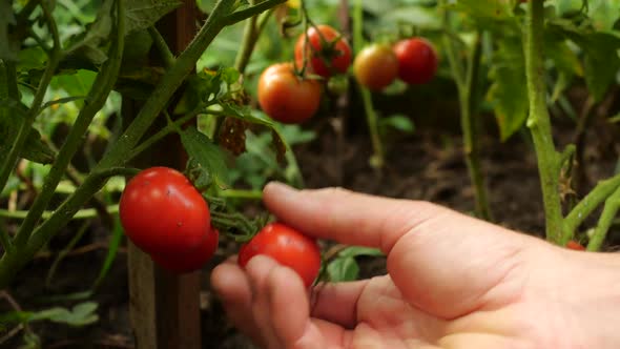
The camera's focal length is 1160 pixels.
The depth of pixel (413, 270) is 0.646 m.
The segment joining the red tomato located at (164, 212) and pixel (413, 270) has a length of 0.151 m.
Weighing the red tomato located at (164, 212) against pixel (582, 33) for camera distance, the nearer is the red tomato located at (164, 212).
